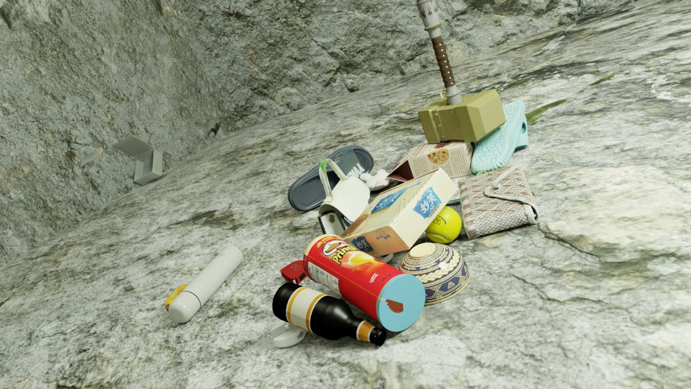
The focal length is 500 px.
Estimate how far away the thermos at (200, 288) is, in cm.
104.7
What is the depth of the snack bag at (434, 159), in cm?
120.2
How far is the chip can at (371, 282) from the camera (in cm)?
76.0
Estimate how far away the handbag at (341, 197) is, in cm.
102.8
